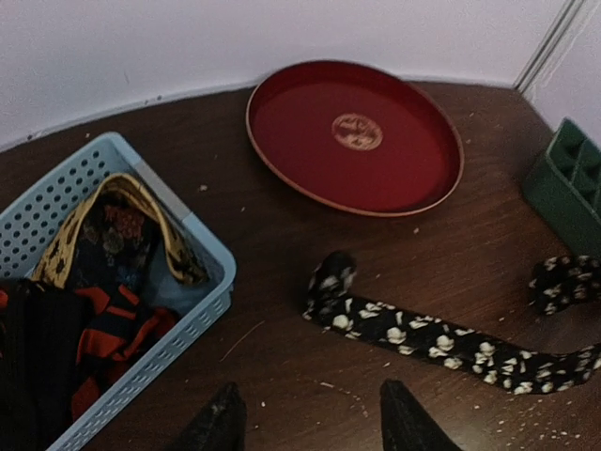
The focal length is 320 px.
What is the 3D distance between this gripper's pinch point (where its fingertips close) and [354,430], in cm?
20.2

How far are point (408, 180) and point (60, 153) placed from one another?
0.483m

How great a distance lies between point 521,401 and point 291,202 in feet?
1.170

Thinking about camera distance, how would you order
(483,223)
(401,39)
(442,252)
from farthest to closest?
(401,39)
(483,223)
(442,252)

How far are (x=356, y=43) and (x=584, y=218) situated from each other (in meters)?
0.452

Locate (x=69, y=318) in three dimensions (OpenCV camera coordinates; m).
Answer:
(-0.209, 0.073, 0.214)

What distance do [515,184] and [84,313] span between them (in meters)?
0.585

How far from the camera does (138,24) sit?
315 millimetres

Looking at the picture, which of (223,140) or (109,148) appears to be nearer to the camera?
(109,148)

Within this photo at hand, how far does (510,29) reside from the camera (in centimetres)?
48.6

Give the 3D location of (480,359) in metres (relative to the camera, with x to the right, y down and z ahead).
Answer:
(0.178, 0.130, 0.279)

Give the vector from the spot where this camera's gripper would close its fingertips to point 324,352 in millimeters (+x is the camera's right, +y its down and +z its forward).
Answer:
(13, 57, 185)

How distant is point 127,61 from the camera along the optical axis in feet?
1.157

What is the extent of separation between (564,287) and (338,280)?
0.930 feet

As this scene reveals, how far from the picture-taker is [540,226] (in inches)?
15.61

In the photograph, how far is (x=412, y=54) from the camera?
1.654ft

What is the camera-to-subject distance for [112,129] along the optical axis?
371mm

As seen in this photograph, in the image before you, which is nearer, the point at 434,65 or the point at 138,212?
the point at 138,212

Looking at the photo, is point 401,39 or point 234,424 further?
point 401,39

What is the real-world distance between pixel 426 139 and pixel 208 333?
39.0cm

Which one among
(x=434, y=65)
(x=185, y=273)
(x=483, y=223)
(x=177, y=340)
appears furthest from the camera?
(x=434, y=65)

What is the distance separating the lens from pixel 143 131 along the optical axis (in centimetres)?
37.5

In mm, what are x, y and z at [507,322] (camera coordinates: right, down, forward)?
(236, 105, 316)

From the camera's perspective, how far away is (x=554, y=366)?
0.782ft

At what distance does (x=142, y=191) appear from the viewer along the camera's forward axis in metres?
0.232

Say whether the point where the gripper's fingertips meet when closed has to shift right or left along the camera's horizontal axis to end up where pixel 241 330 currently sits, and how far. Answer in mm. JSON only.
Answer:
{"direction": "left", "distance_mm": 63}

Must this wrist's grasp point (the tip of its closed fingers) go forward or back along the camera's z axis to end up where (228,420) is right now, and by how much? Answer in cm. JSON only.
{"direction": "back", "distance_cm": 2.1}
